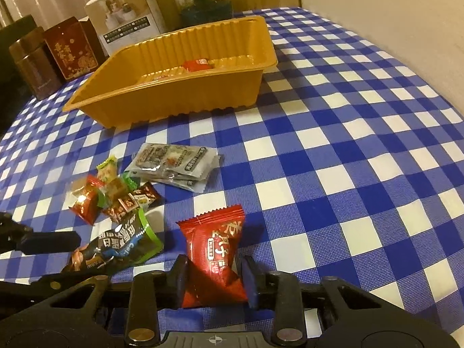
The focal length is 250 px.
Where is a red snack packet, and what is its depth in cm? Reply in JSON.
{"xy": [212, 233], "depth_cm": 14.2}
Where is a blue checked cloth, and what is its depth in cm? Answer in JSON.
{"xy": [355, 174], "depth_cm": 19.6}
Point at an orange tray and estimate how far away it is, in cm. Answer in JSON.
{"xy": [141, 76], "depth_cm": 41.4}
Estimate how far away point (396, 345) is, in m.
0.044
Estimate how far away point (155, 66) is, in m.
0.402
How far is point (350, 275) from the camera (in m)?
0.150
